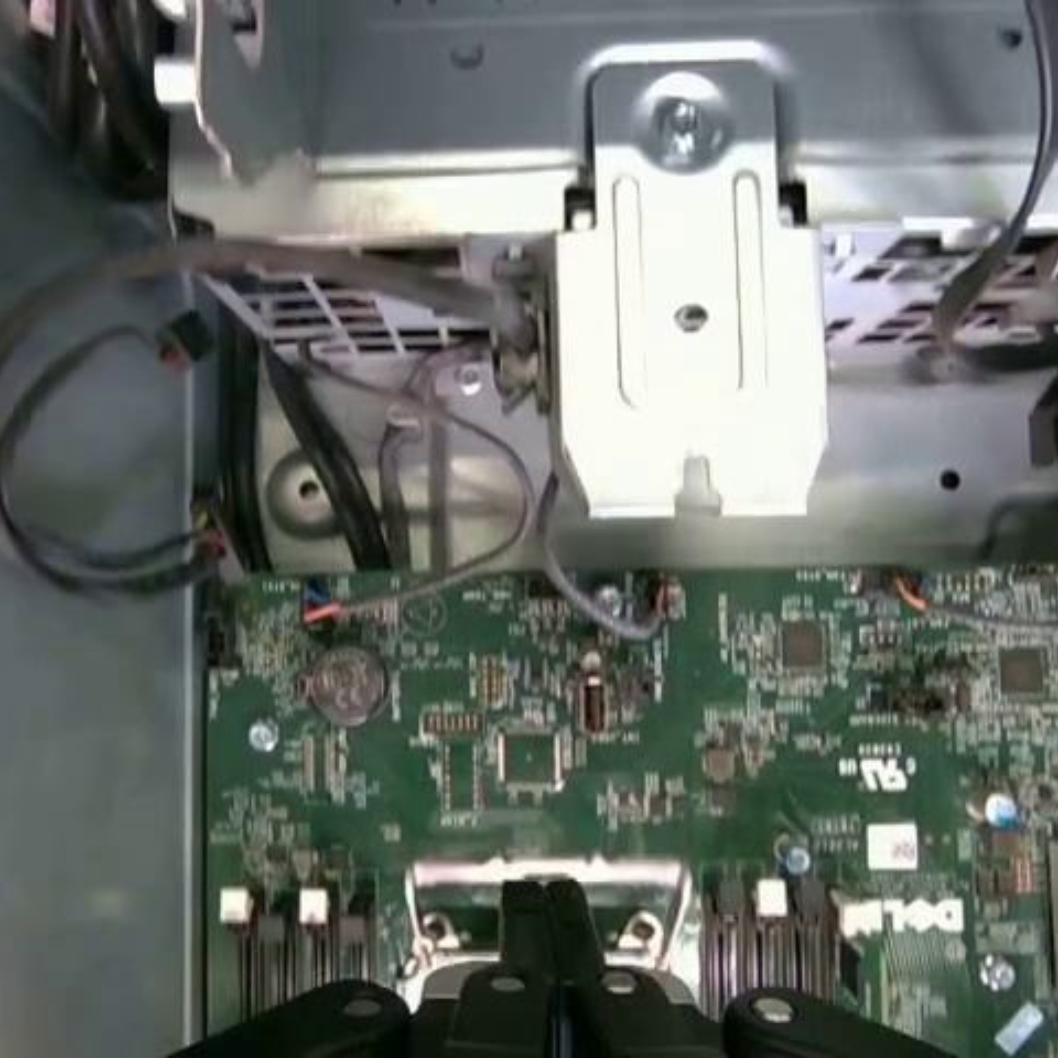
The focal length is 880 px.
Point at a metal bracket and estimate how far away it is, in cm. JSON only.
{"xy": [688, 314], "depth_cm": 15.9}
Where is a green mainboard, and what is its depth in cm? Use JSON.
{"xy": [821, 717], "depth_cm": 23.3}
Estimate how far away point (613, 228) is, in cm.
16.0
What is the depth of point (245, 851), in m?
0.238
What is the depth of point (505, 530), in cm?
25.1
